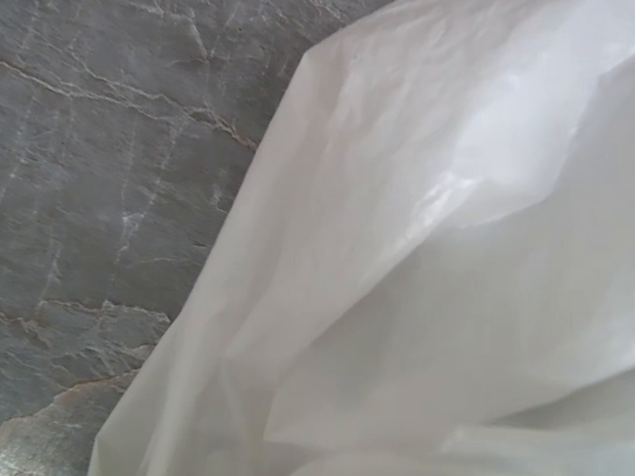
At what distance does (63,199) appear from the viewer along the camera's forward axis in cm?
12.5

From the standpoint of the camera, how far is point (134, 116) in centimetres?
13.5

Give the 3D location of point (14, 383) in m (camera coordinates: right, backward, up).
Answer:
(-0.082, -0.113, -0.037)

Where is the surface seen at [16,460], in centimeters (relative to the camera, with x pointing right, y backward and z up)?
(-8.0, -11.0, -5.5)

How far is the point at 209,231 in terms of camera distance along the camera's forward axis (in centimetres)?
13.7

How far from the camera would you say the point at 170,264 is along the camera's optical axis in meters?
0.132

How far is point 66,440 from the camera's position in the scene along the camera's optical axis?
11.5 centimetres

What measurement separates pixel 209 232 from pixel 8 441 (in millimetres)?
76

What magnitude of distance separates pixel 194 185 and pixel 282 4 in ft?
0.222

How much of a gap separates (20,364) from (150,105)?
0.079 metres

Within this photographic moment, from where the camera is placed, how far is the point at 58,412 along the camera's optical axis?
116 millimetres

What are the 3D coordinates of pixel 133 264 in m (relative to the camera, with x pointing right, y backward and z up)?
(-0.054, -0.128, -0.008)

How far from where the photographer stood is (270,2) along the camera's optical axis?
6.15 inches

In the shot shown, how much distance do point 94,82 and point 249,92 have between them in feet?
0.154

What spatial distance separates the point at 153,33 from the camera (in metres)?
0.142

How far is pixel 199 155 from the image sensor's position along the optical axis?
0.140 m
